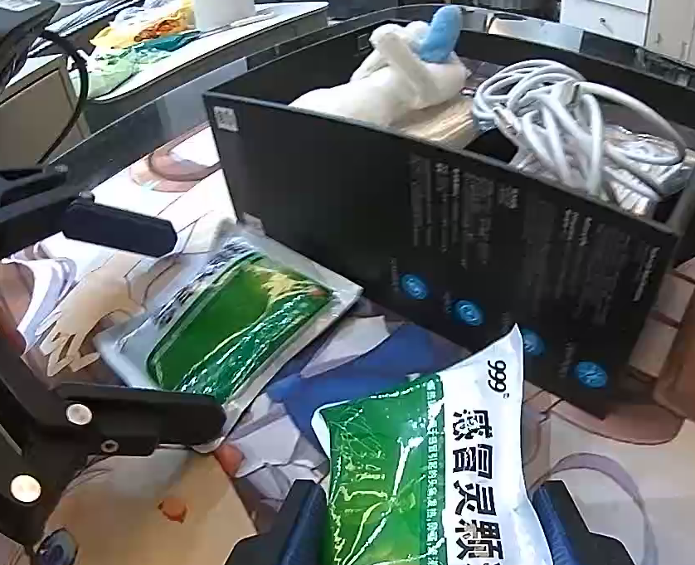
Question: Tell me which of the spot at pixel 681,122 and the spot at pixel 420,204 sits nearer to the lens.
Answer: The spot at pixel 420,204 is closer.

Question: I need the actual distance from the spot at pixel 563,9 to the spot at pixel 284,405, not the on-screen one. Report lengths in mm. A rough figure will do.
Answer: Best guess: 2044 mm.

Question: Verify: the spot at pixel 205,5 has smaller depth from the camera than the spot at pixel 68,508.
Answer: No

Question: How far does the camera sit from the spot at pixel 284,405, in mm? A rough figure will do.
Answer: The camera is 164 mm from the spot at pixel 284,405.

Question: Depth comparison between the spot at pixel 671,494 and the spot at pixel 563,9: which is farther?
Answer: That's the spot at pixel 563,9.

